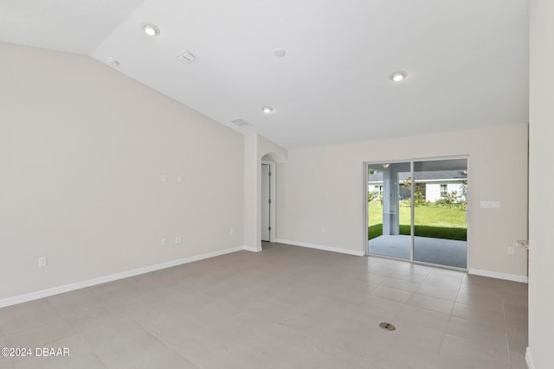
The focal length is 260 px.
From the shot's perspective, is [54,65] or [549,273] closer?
[549,273]

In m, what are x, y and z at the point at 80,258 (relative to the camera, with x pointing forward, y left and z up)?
(3.83, 2.90, -1.10)

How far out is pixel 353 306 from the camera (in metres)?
3.24

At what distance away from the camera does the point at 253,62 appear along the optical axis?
141 inches

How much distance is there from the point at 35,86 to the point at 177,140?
2108mm

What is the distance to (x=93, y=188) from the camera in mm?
3984

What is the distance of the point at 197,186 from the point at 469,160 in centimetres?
515

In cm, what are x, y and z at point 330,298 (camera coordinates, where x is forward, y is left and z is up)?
(349, -72, -154)

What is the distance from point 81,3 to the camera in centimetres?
286

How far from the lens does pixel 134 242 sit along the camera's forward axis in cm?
444

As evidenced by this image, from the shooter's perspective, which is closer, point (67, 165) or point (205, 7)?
point (205, 7)

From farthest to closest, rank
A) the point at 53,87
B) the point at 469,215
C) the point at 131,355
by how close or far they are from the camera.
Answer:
the point at 469,215
the point at 53,87
the point at 131,355

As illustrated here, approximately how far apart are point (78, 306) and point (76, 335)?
81 cm

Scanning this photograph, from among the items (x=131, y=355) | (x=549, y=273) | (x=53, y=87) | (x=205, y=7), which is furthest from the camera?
(x=53, y=87)

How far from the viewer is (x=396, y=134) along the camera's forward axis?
5.17 meters

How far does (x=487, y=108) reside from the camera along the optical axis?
389 centimetres

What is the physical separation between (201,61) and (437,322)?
175 inches

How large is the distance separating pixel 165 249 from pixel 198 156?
1937 mm

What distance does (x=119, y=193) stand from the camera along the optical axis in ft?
14.0

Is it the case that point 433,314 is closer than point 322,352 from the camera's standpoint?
No

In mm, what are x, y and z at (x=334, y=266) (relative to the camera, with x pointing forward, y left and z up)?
(4961, -1100, -1572)

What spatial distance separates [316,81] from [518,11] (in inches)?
85.8

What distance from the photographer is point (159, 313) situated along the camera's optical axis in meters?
3.06
